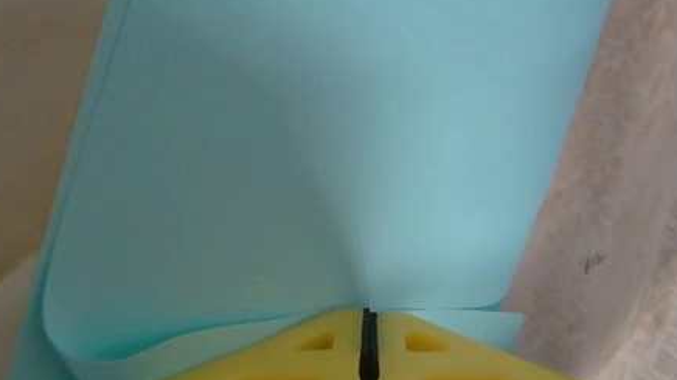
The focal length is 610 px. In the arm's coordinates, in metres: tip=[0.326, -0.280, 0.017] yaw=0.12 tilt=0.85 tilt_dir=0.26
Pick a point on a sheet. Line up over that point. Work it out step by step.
Sheet: at (376, 22)
Where the gripper would land: (352, 330)
Offset right in the image ~ 0.004 m
Offset up in the image ~ 0.048 m
Image right, in the arm's axes = (cos(yaw), sin(yaw)) = (cos(0.12), sin(0.12)) = (0.993, 0.120)
Image up, in the arm's axes = (-sin(yaw), cos(yaw)) = (-0.120, 0.993)
Move = offset right * image right + offset up * image up = 0.004 * (0.993, 0.120) + 0.048 * (-0.120, 0.993) = (-0.002, 0.048) m
New position = tip + move = (0.326, -0.280) + (-0.002, 0.048) = (0.324, -0.232) m
Length of the move = sqrt((-0.002)**2 + 0.048**2) = 0.048 m
Lined up before moving (within 0.02 m)? 0.048 >= 0.02, so no
